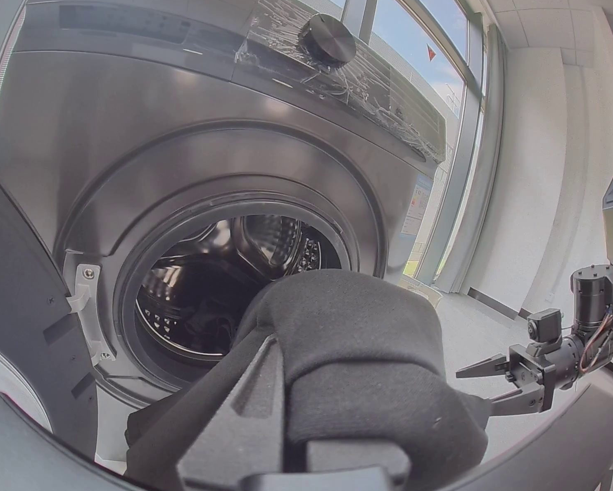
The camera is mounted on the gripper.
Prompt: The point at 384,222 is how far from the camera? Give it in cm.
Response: That's 31.9 centimetres.

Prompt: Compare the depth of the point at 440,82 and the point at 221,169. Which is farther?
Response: The point at 440,82 is the farther one.

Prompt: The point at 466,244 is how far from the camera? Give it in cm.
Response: Roughly 173.0 centimetres.

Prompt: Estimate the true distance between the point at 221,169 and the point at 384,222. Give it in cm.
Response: The distance is about 24.5 centimetres.

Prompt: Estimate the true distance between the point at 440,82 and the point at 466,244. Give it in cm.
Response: 139.5 centimetres

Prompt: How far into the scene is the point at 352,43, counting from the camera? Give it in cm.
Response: Roughly 16.9 centimetres from the viewpoint.

